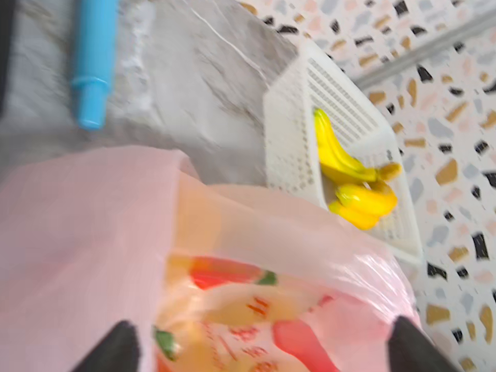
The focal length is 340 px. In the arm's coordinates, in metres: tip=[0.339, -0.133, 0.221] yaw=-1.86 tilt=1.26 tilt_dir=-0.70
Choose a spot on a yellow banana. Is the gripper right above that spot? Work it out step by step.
Yellow banana: at (373, 200)
Where the gripper would land: (41, 359)
Offset right in the image: about 0.382 m
Offset up in the image: about 0.203 m
Image right, in the arm's axes = (cos(yaw), sin(yaw)) = (cos(-1.86), sin(-1.86)) = (-0.285, -0.958)
Image up, in the arm's axes = (-sin(yaw), cos(yaw)) = (0.958, -0.285)
Move = offset right * image right + offset up * image up = 0.382 * (-0.285, -0.958) + 0.203 * (0.958, -0.285) = (0.086, -0.424) m
Goal = tip + move = (0.339, -0.133) + (0.086, -0.424) = (0.425, -0.557) m
Distance to move = sqrt(0.086^2 + (-0.424)^2) = 0.433 m
Lined up (within 0.02 m)? 0.433 >= 0.02, so no
